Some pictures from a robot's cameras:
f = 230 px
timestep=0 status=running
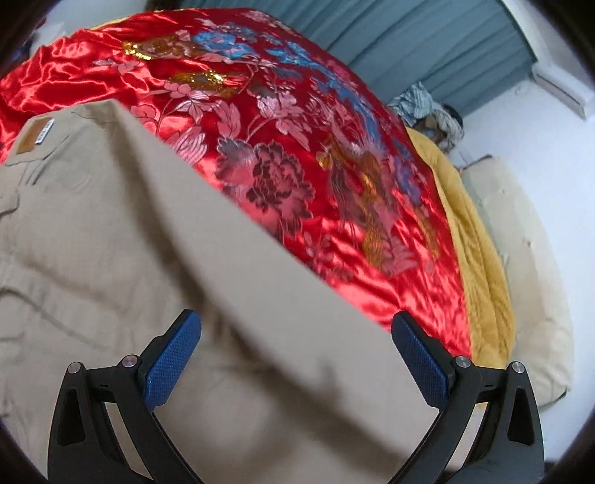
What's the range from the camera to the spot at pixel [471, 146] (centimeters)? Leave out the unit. 151
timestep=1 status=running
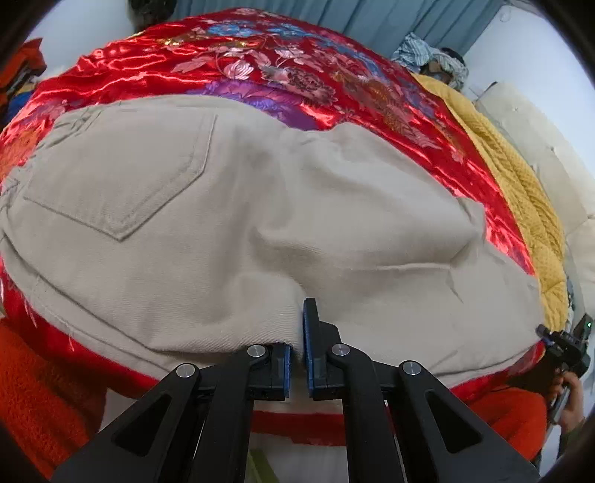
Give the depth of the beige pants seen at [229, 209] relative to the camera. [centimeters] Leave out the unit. 14
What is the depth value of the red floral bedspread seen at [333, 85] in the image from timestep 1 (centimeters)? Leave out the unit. 35
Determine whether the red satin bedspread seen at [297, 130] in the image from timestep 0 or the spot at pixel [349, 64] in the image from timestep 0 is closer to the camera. red satin bedspread seen at [297, 130] in the image from timestep 0
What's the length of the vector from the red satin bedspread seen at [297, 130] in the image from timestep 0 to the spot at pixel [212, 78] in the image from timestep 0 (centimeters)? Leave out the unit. 16
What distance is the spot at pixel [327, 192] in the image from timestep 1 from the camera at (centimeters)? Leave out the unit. 17
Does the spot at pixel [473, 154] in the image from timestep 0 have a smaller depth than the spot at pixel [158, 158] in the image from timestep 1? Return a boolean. false
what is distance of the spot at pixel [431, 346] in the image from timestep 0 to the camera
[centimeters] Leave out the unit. 7
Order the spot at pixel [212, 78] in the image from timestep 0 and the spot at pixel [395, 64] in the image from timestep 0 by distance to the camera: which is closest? spot at pixel [212, 78] in the image from timestep 0
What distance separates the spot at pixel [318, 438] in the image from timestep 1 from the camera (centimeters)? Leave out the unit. 10
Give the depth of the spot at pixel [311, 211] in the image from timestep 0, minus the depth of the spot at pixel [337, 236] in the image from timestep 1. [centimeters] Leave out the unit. 13
